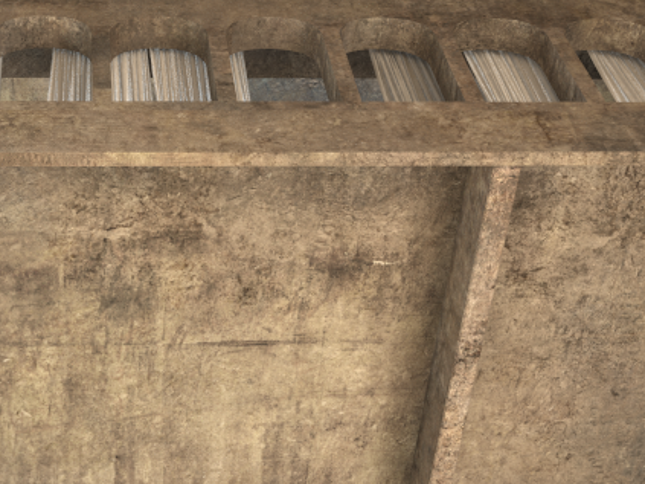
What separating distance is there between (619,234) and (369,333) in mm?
2009

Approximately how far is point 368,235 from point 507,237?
105 cm

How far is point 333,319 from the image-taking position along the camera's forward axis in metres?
10.5

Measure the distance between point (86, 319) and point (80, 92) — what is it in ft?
5.59

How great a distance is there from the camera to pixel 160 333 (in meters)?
10.4

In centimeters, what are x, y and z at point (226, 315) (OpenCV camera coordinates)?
(-74, 56, 1034)

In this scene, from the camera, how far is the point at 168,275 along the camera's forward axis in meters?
10.1

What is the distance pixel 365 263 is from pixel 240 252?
0.96 metres

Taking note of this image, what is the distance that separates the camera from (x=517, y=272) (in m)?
10.5

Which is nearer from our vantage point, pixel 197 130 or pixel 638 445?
pixel 197 130

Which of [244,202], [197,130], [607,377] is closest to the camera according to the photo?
[197,130]

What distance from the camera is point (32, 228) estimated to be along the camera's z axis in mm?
9672

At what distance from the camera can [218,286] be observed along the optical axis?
1018 cm

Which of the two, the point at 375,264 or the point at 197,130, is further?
the point at 375,264

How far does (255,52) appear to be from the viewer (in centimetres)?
1143

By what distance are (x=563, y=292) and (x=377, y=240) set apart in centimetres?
160

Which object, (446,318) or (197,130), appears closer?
(197,130)

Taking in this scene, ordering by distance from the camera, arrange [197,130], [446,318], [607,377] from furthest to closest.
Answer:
[607,377]
[446,318]
[197,130]

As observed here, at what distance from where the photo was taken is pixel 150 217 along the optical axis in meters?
9.76

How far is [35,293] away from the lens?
393 inches

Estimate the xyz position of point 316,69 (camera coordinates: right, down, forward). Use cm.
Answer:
(-6, -143, 1155)

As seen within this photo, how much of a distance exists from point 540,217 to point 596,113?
35.3 inches

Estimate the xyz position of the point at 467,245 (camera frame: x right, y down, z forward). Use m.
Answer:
(1.04, 0.03, 9.91)
